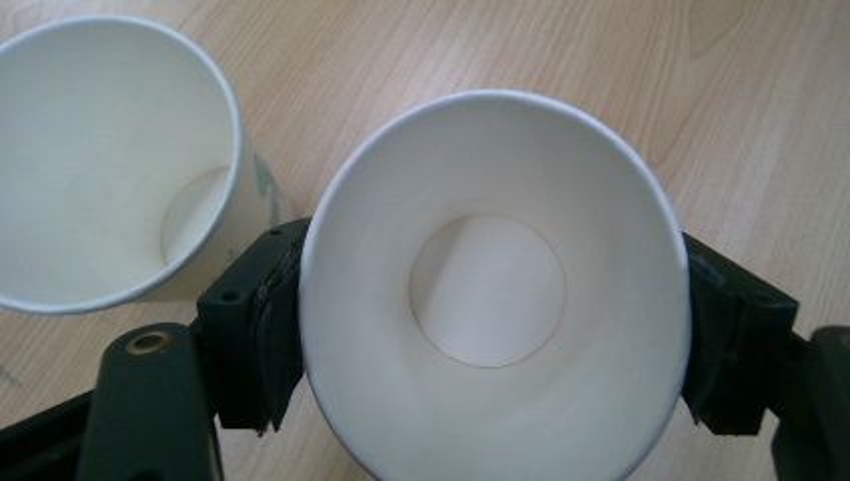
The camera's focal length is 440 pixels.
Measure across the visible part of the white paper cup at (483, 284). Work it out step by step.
True size ≈ 7.1 cm
Endpoints: (301, 284), (686, 284)
Apparent size = 686 - 301 = 385 px
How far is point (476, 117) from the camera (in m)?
0.090
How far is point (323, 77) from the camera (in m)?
0.191
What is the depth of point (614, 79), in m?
0.190
